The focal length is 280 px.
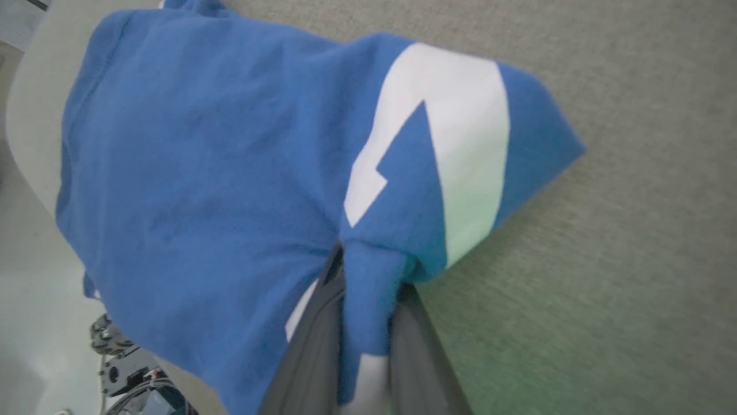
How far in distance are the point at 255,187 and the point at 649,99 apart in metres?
0.13

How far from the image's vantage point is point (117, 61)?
139 mm

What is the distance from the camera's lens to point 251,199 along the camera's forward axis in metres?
0.11

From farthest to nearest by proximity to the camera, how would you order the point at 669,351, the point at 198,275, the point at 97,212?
the point at 97,212 → the point at 198,275 → the point at 669,351

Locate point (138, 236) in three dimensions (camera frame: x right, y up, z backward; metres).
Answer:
(-0.097, -0.003, -0.118)

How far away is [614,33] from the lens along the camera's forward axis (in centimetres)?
9.1

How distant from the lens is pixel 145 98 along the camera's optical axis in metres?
0.12

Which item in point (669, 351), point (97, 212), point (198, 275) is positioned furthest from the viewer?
point (97, 212)

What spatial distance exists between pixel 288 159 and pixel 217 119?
0.03m

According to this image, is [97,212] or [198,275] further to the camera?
[97,212]

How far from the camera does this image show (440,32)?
0.371ft

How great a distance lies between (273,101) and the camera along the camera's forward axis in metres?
0.11

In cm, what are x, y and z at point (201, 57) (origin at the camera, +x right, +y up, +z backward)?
(-6.9, 7.1, -11.5)

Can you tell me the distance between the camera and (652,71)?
85 millimetres

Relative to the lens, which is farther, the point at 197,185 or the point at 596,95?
the point at 197,185

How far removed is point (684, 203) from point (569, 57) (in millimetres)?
58

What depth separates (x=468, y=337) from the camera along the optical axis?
0.10m

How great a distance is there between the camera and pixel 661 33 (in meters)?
0.09

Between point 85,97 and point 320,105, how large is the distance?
0.14 m

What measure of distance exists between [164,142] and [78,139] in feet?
0.26

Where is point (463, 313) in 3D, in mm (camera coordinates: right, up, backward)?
(33, -29, -97)

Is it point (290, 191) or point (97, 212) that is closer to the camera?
point (290, 191)

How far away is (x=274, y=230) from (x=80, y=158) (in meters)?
0.12
